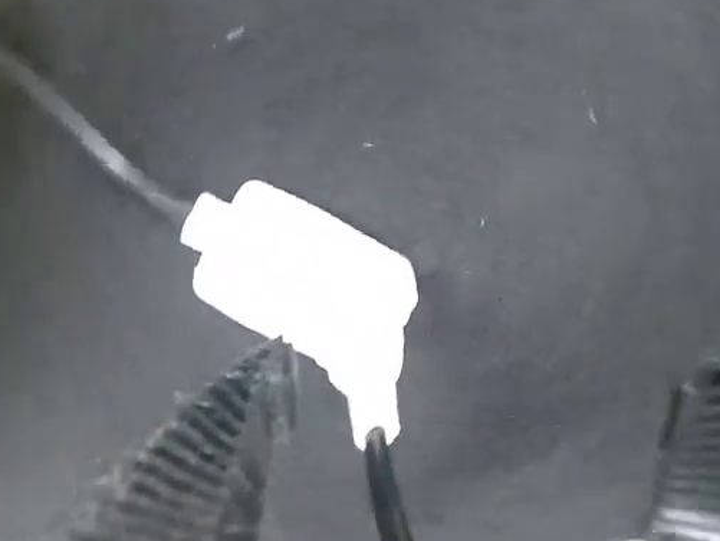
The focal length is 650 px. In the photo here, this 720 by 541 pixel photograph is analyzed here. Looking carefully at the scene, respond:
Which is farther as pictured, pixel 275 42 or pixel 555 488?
pixel 555 488

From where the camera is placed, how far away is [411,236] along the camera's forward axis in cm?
16.9

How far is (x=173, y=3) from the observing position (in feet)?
0.48

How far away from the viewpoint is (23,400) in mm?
184

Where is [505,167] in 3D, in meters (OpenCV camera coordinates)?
(0.036, -0.025, 0.162)

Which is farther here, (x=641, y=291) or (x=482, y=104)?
(x=641, y=291)

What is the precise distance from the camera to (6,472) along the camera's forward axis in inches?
7.60

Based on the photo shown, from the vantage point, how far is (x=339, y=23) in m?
0.15

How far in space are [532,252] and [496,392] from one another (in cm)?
4.3

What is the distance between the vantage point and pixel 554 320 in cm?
18.0

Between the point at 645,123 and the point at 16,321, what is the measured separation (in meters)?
0.17

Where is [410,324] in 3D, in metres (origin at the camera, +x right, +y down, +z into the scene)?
(0.014, 0.015, 0.179)

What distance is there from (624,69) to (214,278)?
111 mm

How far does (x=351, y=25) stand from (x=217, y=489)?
0.345 feet

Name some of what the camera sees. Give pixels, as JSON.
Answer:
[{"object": "white socket block", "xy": [302, 287]}]

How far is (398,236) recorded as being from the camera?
168 millimetres

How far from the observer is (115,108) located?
15.4 cm

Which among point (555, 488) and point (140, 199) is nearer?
point (140, 199)
